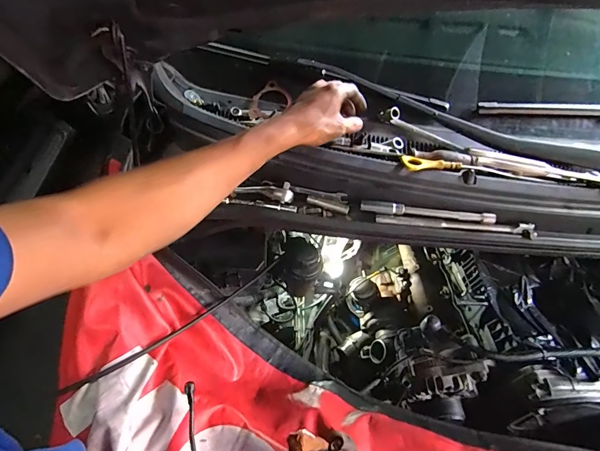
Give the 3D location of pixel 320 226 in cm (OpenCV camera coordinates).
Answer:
(3.1, 0.1, 54.8)

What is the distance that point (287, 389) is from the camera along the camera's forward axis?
62.1cm

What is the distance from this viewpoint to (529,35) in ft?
2.25

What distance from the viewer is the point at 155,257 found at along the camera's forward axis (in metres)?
0.62

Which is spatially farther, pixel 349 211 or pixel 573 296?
pixel 573 296

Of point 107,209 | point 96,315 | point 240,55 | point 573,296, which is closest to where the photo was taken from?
point 107,209

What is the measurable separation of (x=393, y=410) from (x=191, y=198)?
1.639 feet

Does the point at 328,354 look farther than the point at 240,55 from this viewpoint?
Yes

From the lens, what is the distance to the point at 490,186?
537 mm

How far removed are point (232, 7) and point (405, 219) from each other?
1.173 feet

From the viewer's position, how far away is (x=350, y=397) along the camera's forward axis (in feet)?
2.06

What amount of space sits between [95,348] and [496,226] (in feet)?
2.02

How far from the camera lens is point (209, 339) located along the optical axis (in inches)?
24.47

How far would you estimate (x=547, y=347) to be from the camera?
0.63m

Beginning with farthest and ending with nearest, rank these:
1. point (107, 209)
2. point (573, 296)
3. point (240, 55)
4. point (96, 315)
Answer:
point (573, 296) > point (240, 55) > point (96, 315) > point (107, 209)

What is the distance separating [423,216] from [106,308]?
48.9 cm

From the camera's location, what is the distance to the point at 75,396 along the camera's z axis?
0.53m

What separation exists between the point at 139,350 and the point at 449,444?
484 mm

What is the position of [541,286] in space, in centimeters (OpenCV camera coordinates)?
(51.5, 13.1, 77.2)

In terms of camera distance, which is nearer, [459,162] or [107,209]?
[107,209]

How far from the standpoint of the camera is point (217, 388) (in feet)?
1.88

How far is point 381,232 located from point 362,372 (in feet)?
2.16

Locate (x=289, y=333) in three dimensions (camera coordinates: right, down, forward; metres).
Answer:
(-0.027, 0.283, 0.942)
